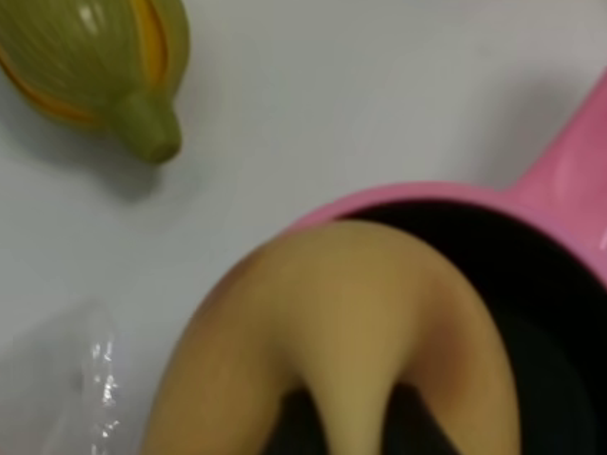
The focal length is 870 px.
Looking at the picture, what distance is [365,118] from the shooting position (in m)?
0.23

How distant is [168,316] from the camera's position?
223 mm

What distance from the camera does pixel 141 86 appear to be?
0.704 feet

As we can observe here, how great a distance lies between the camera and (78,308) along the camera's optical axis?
0.23 meters

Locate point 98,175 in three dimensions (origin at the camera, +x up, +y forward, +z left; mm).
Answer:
(14, 241, 56)

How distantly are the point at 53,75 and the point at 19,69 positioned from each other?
0.033ft

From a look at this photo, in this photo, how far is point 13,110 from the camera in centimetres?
25.1

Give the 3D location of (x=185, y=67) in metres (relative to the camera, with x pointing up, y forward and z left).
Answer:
(0.042, 0.228, 0.031)

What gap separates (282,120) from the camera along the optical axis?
238 mm

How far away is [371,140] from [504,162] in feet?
0.12

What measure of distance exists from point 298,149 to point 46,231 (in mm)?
71

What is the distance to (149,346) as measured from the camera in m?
0.22

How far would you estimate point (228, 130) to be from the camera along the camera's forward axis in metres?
0.24

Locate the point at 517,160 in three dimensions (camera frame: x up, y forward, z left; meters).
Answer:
(0.017, 0.223, -0.055)

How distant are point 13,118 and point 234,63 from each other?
0.211ft

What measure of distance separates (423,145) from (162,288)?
0.08 m

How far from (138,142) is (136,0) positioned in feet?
0.12

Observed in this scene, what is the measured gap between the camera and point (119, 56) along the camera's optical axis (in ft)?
0.69
